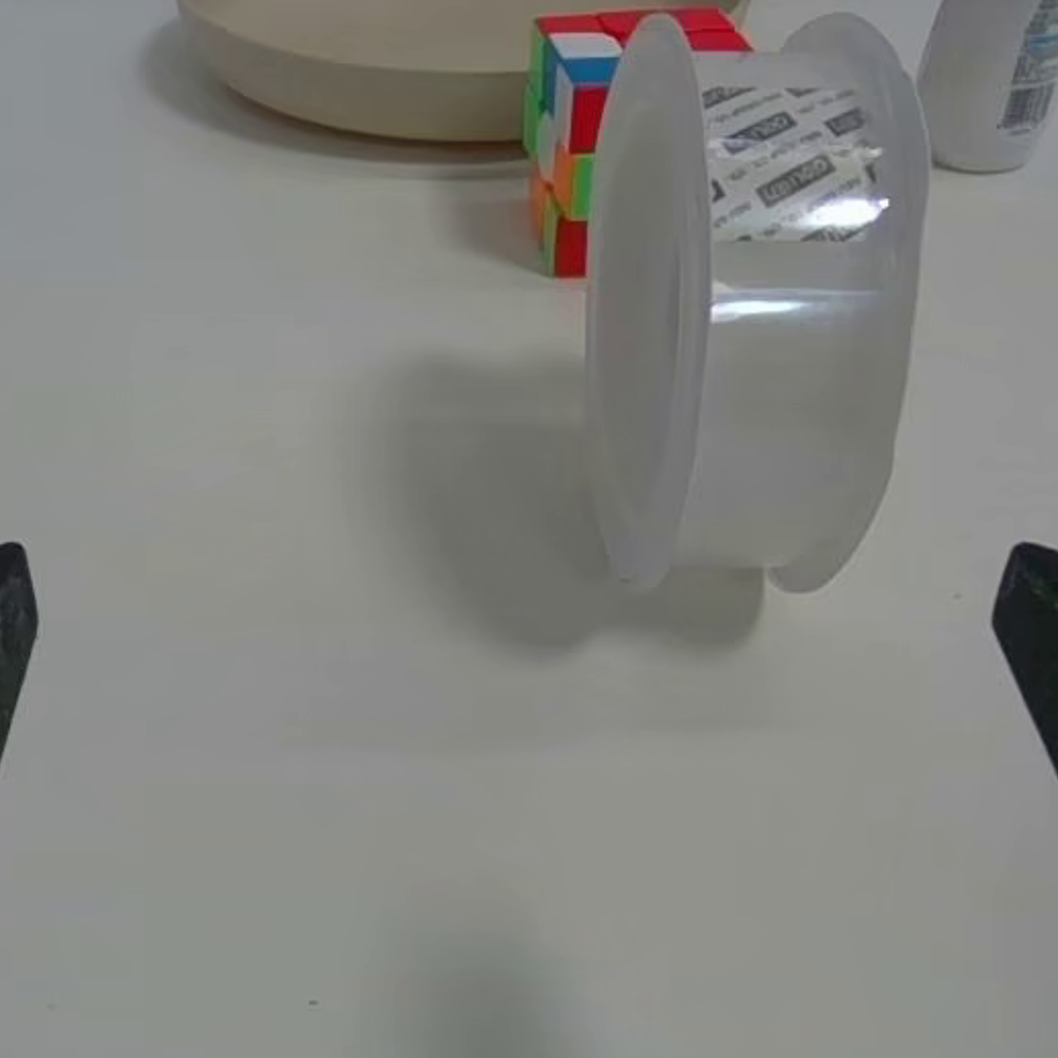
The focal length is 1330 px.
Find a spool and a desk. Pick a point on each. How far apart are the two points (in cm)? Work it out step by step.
Spool: at (754, 305), depth ≈ 21.3 cm
Desk: at (242, 729), depth ≈ 25.1 cm
Gap in the image plane ≈ 11.3 cm
Depth gap = 25.1 - 21.3 = 3.8 cm
Distance = sqrt(gap in the image plane^2 + depth gap^2) = sqrt(11.3^2 + 3.8^2) = 11.9 cm
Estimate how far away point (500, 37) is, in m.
0.52
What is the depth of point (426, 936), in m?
0.22
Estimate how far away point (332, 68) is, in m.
0.42
